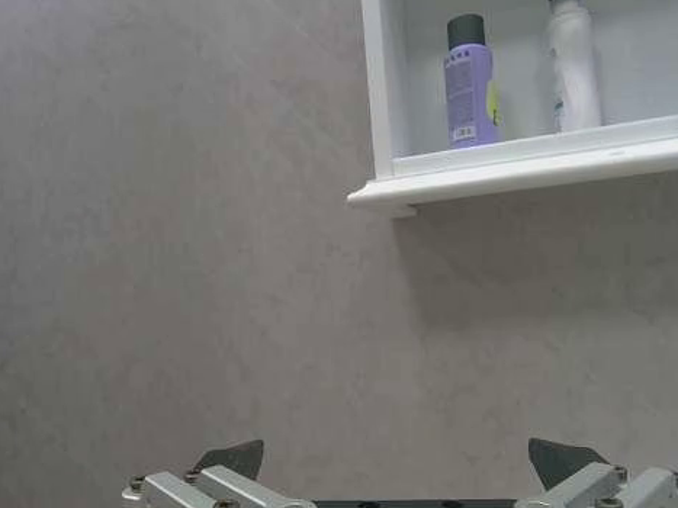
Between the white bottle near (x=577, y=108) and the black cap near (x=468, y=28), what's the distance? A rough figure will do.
The vector from the white bottle near (x=577, y=108) to the black cap near (x=468, y=28) has a length of 5 inches.
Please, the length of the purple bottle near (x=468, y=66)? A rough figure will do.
In the real world, the longest dimension of the purple bottle near (x=468, y=66) is about 5 inches.
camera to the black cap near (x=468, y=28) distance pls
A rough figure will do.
Seen from the camera, the black cap near (x=468, y=28) lies at a depth of 20 inches.
